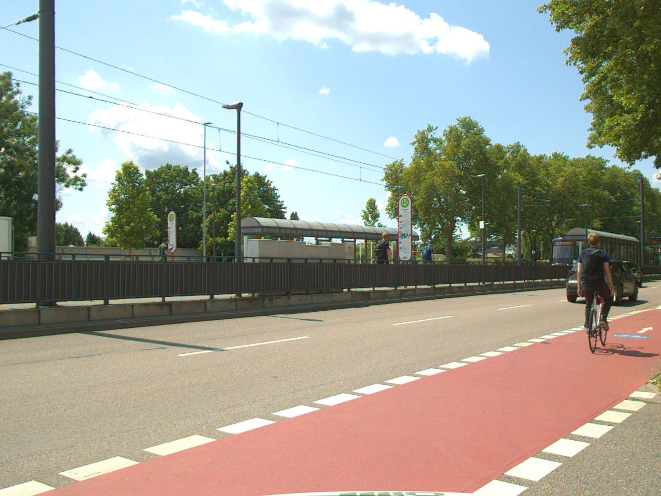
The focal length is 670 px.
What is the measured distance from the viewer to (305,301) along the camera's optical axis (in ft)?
59.8

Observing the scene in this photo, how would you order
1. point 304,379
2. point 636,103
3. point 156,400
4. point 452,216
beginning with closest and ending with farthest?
point 156,400 → point 304,379 → point 636,103 → point 452,216

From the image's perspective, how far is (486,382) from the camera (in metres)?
7.86

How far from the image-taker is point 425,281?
79.5 feet

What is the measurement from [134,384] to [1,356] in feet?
10.1

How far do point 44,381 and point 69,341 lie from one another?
138 inches

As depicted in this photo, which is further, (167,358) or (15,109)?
(15,109)

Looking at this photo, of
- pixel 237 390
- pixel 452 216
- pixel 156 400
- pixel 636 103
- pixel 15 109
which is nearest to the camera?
pixel 156 400

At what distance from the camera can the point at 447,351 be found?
10.5 metres

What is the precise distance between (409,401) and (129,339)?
6044 mm

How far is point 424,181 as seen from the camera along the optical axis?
7622 centimetres

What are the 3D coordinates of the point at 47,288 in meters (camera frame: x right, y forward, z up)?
(-5.09, 12.21, -0.69)

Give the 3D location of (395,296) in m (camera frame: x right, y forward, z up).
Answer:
(2.15, 21.97, -1.52)

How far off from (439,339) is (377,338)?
3.61 ft

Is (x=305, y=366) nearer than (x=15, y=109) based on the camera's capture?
Yes

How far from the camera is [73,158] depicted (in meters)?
59.6

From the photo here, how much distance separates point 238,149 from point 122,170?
3716 cm

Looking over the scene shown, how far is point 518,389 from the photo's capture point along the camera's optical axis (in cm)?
765

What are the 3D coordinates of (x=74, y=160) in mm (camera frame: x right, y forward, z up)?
(-22166, 58627, 7198)

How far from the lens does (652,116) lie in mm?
25900

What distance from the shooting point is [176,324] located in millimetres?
13809

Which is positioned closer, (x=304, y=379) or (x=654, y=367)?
(x=304, y=379)

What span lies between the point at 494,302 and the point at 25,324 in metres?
14.7
